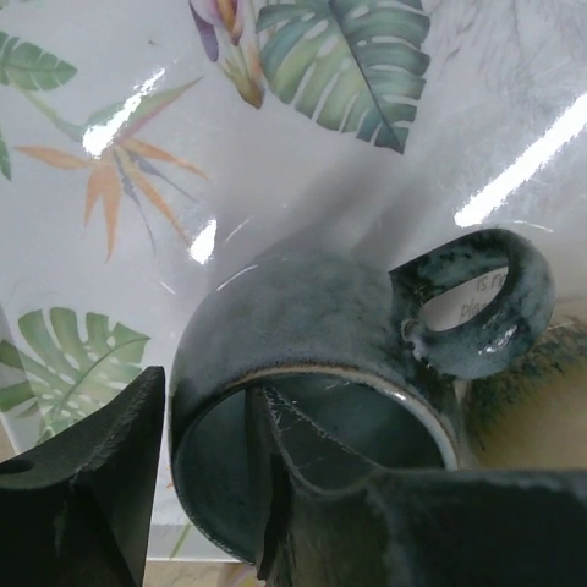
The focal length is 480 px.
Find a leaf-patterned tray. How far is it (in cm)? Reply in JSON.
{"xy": [100, 155], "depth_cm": 18.9}
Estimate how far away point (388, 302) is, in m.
0.136
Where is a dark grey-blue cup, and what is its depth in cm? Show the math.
Location: (324, 327)
Edges: (171, 447), (551, 275)
Size in the image = √((551 − 171)² + (447 − 275)²) = 417 px
True size ≈ 10.7 cm
Depth = focal length × true size ÷ size in the image = 480 × 10.7 ÷ 417 = 12.3 cm
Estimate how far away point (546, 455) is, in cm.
13.4
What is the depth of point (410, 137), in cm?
17.3
